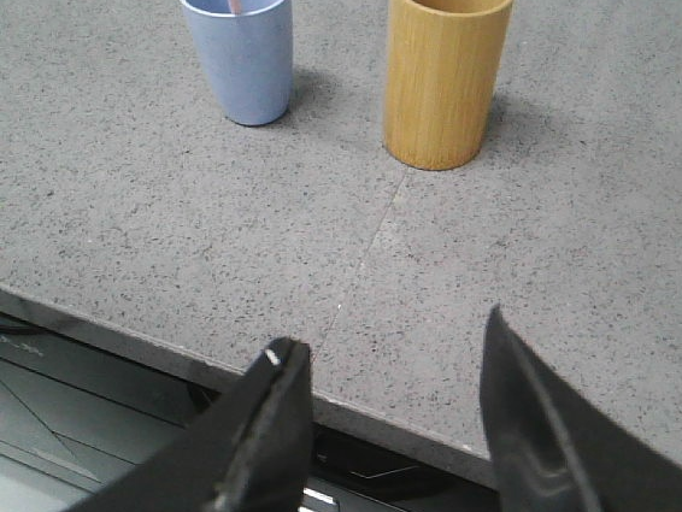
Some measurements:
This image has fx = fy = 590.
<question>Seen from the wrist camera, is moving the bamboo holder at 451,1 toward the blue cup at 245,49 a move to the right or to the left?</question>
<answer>left</answer>
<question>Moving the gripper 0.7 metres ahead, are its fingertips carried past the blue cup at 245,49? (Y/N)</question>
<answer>Y</answer>
